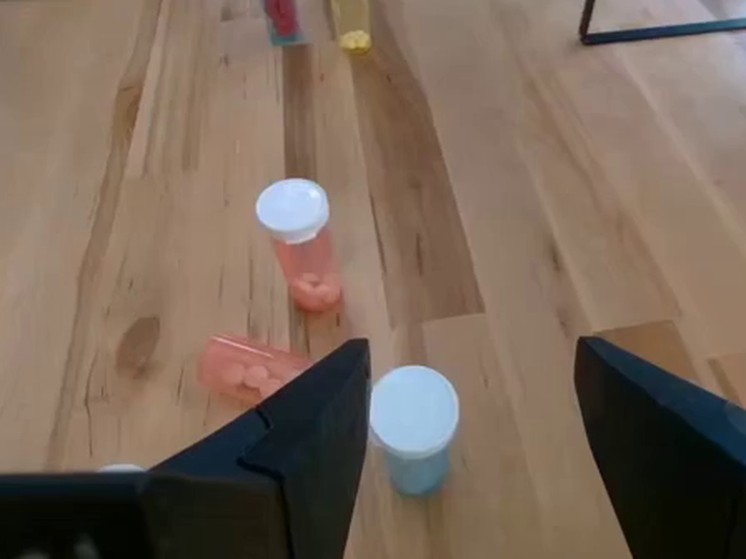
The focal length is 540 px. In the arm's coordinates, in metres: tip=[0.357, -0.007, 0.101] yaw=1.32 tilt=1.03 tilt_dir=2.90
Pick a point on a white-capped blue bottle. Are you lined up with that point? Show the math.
White-capped blue bottle: pixel (415, 428)
Where the gripper would land, going straight down: (461, 506)
Error right in the image ≈ -0.016 m
Error up in the image ≈ 0.005 m
Image right, in the arm's axes = (cos(yaw), sin(yaw)) = (cos(1.32), sin(1.32)) = (0.248, 0.969)
Image up, in the arm's axes = (-sin(yaw), cos(yaw)) = (-0.969, 0.248)
Move = error right * image right + error up * image up = -0.016 * (0.248, 0.969) + 0.005 * (-0.969, 0.248) = (-0.009, -0.014) m
Goal = tip + move = (0.357, -0.007) + (-0.009, -0.014) = (0.348, -0.021) m
Distance to move = sqrt((-0.009)^2 + (-0.014)^2) = 0.017 m
Lined up (within 0.02 m)? 0.017 < 0.02, so yes
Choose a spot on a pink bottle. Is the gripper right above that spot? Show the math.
Pink bottle: pixel (300, 240)
Where the gripper would land, going straight down: (461, 506)
Error right in the image ≈ -0.059 m
Error up in the image ≈ 0.078 m
Image right, in the arm's axes = (cos(yaw), sin(yaw)) = (cos(1.32), sin(1.32)) = (0.248, 0.969)
Image up, in the arm's axes = (-sin(yaw), cos(yaw)) = (-0.969, 0.248)
Move = error right * image right + error up * image up = -0.059 * (0.248, 0.969) + 0.078 * (-0.969, 0.248) = (-0.090, -0.038) m
Goal = tip + move = (0.357, -0.007) + (-0.090, -0.038) = (0.267, -0.045) m
Distance to move = sqrt((-0.090)^2 + (-0.038)^2) = 0.098 m
Lined up (within 0.02 m)? 0.098 >= 0.02, so no
